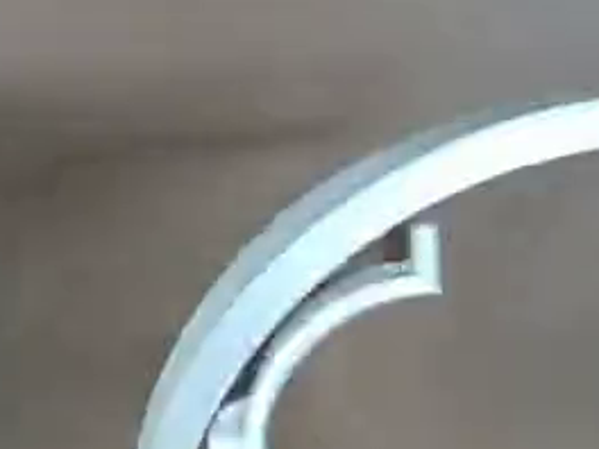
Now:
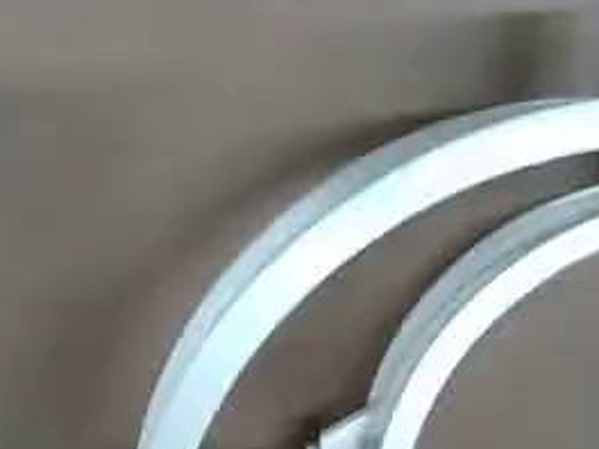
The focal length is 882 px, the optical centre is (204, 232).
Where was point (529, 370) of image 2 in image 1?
[360, 382]
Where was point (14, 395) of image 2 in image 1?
[42, 386]
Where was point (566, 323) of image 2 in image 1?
[382, 352]
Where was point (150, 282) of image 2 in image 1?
[125, 319]
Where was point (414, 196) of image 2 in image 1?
moved
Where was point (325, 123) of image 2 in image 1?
[230, 227]
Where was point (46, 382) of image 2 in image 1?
[62, 379]
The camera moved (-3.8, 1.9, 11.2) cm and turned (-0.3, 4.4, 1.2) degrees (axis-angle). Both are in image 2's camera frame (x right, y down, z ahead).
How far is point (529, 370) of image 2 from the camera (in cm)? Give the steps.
Same point in image 1: (360, 382)
Lens distortion: small
With the camera's turn undone = (360, 382) rotated by (0.3, -4.4, -1.2) degrees = (294, 373)
Shift in x = 294 - 529 = -235 px
Pixels from centre = 294 - 204 = 90 px
Depth = (focal length * move right - pixels from centre * move ahead) / shift = (882 * (-3.8) - 90 * 11.2) / (-235) = (-3351.6 - 1008) / (-235) = -4359.6 / (-235) = 18.6 cm
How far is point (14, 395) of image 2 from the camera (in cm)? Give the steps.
Same point in image 1: (42, 386)
Lens distortion: small
With the camera's turn undone = (42, 386) rotated by (0.3, -4.4, -1.2) degrees = (-26, 388)
Shift in x = -26 - 14 = -40 px
Pixels from centre = -26 - 204 = -230 px
Depth = (focal length * move right - pixels from centre * move ahead) / shift = (882 * (-3.8) - (-230) * 11.2) / (-40) = (-3351.6 - (-2576)) / (-40) = -775.6 / (-40) = 19.4 cm
